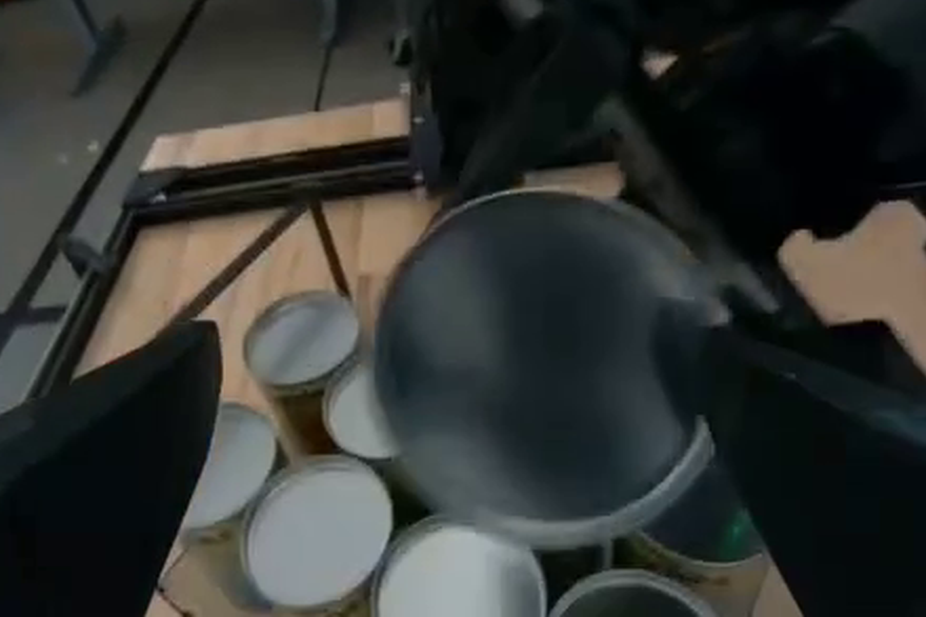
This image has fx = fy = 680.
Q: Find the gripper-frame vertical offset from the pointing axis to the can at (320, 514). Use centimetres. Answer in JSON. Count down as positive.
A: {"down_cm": 15.4}
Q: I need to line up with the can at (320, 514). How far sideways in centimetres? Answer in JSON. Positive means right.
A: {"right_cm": -5.0}
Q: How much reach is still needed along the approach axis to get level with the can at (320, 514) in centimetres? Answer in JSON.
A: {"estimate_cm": 13.9}
